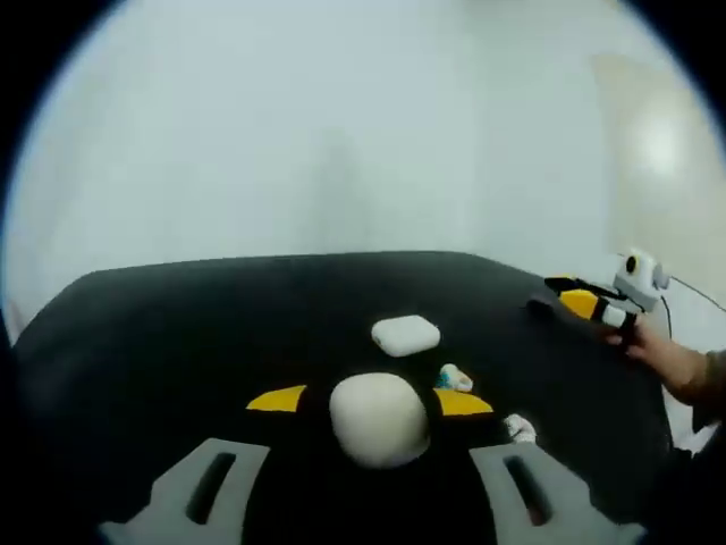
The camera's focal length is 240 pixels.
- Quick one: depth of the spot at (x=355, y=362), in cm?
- 18.0 cm
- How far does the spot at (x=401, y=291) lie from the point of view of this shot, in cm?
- 36.0 cm
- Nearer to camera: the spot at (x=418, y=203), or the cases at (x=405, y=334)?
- the cases at (x=405, y=334)
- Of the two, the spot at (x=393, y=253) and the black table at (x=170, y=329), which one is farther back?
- the spot at (x=393, y=253)
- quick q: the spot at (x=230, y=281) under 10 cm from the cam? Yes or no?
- no
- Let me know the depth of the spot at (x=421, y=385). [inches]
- 6.3 in
